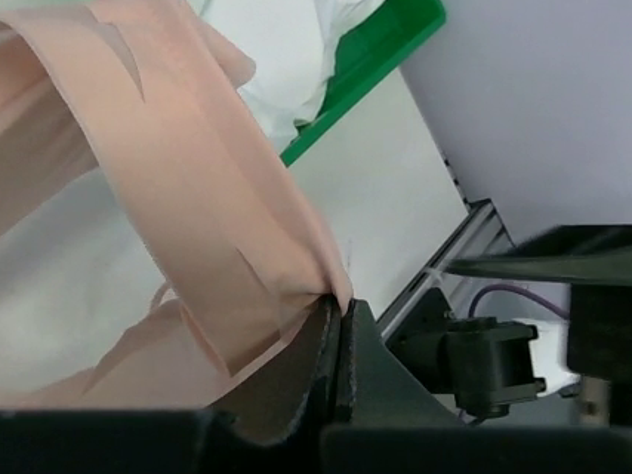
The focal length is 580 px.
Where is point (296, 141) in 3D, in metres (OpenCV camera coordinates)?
(-0.015, -0.080, 0.488)

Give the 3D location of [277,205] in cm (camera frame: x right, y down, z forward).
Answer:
(-1.0, -0.8, 15.6)

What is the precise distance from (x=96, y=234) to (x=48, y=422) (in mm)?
418

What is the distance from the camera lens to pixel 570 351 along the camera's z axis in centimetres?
23.0

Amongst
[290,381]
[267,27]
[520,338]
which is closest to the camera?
[290,381]

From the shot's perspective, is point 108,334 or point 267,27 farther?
point 267,27

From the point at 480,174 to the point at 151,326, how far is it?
0.63 m

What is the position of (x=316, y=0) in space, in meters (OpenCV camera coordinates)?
(0.001, -0.229, 0.564)

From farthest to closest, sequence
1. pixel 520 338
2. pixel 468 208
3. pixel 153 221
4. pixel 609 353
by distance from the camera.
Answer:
1. pixel 468 208
2. pixel 520 338
3. pixel 609 353
4. pixel 153 221

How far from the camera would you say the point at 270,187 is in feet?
0.51

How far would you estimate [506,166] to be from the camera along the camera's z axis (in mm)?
745

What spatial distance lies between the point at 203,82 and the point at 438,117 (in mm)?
652

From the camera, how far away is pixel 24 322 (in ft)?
1.27

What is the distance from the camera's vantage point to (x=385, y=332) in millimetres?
597

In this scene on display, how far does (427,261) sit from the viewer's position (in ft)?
2.21

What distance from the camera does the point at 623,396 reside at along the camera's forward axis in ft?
0.72

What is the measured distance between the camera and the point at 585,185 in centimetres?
69.5

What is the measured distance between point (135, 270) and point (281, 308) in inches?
12.31

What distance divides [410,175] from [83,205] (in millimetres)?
381

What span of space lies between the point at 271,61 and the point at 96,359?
0.29m

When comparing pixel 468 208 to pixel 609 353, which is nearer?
pixel 609 353

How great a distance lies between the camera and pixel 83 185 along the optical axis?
43.0 centimetres

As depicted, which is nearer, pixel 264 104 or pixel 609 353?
pixel 609 353
